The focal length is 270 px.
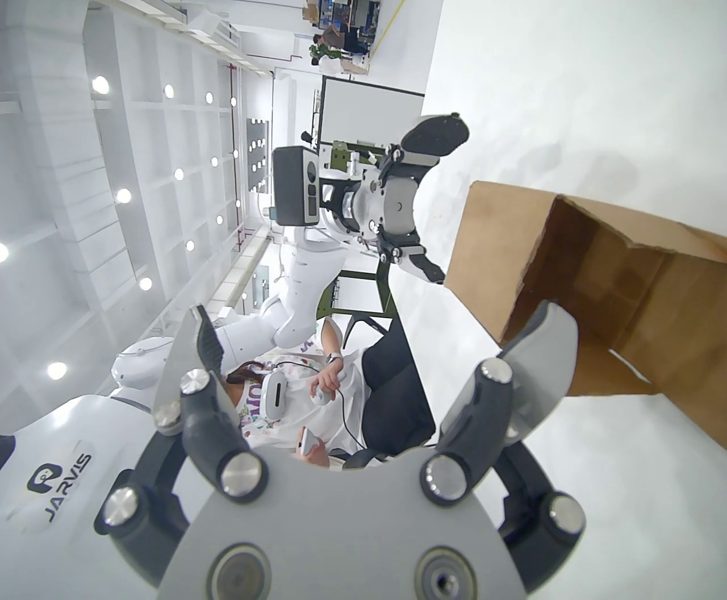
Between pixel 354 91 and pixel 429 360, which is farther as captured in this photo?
pixel 354 91

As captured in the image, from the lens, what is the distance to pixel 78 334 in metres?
3.595

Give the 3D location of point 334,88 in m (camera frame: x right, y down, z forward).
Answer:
(-0.127, -1.014, 1.350)

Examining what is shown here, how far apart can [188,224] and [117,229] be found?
4.441 feet

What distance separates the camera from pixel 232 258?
6.547 metres

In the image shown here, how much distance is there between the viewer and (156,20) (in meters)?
3.620

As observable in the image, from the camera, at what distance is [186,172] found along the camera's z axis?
197.63 inches

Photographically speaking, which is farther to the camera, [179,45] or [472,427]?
[179,45]

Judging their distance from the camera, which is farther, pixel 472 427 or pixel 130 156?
pixel 130 156

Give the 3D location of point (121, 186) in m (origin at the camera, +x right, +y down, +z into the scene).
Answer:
(-3.817, -1.596, 4.107)

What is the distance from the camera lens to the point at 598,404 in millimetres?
160

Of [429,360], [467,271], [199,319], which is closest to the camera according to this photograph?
[199,319]

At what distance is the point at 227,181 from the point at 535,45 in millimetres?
7096

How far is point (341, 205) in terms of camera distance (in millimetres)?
319

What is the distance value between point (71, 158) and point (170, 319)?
9.975ft

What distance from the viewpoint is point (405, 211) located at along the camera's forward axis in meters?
0.273

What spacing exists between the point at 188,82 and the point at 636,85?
6543mm

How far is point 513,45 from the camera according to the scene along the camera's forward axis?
254mm

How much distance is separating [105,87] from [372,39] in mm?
3870

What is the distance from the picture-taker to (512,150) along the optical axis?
0.259m

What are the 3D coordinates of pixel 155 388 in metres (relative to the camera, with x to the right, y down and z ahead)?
(-0.368, 0.184, 0.467)

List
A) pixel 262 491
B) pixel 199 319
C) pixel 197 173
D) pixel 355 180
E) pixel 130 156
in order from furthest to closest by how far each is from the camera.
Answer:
pixel 197 173 → pixel 130 156 → pixel 355 180 → pixel 199 319 → pixel 262 491

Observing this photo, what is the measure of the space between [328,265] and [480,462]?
16.15 inches
